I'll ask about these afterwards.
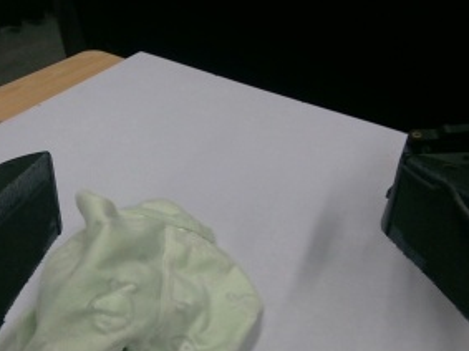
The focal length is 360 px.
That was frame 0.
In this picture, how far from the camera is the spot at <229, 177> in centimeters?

34.0 cm

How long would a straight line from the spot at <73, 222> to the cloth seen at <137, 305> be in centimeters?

12.6 cm

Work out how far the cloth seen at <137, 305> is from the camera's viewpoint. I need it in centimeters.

17.3 cm

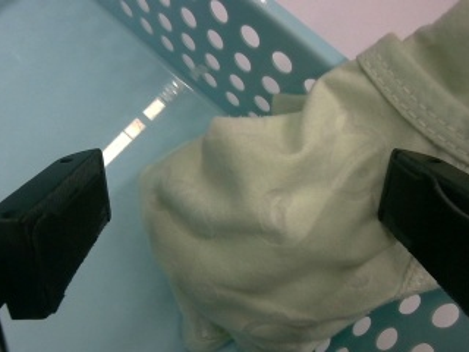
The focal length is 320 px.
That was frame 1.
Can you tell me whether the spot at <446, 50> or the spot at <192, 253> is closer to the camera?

the spot at <446, 50>

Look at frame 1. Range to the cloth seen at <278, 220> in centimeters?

9.0 cm

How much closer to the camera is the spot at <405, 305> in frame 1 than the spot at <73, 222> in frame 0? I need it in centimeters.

15.5 cm

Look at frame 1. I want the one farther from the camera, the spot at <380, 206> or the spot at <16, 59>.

the spot at <16, 59>

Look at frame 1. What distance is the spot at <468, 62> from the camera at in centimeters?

8.0 cm

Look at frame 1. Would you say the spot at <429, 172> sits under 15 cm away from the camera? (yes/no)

yes

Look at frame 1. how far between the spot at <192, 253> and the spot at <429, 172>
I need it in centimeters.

7.2 cm

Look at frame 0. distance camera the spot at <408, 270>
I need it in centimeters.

28.8 cm

